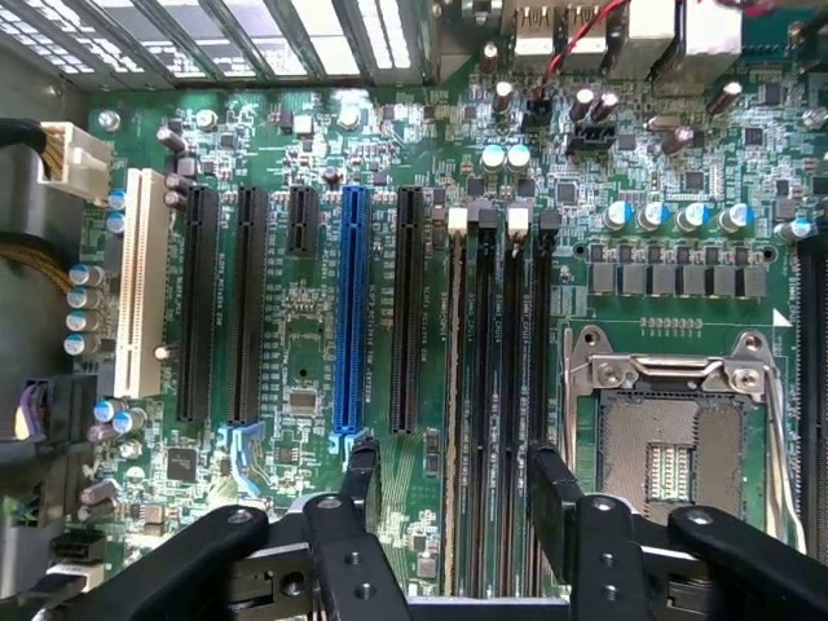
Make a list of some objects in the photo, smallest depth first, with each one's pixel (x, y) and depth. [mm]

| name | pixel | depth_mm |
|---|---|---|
| black PCIe slot | [813, 254] | 175 |
| silver capacitor | [584, 98] | 178 |
| silver capacitor | [503, 91] | 181 |
| black PCIe slot | [509, 403] | 184 |
| silver capacitor | [493, 157] | 185 |
| green motherboard | [457, 283] | 186 |
| black PCIe slot | [485, 268] | 186 |
| black PCIe slot | [409, 265] | 187 |
| blue PCIe slot | [355, 230] | 188 |
| white PCI slot | [148, 219] | 188 |
| black RAM slot | [303, 201] | 191 |
| black PCIe slot | [202, 211] | 191 |
| white power connector | [84, 172] | 192 |
| black PCIe slot | [246, 308] | 193 |
| silver capacitor | [167, 137] | 193 |
| silver capacitor | [104, 489] | 195 |
| silver capacitor | [78, 320] | 195 |
| silver capacitor | [78, 298] | 195 |
| silver capacitor | [105, 509] | 196 |
| silver capacitor | [80, 274] | 196 |

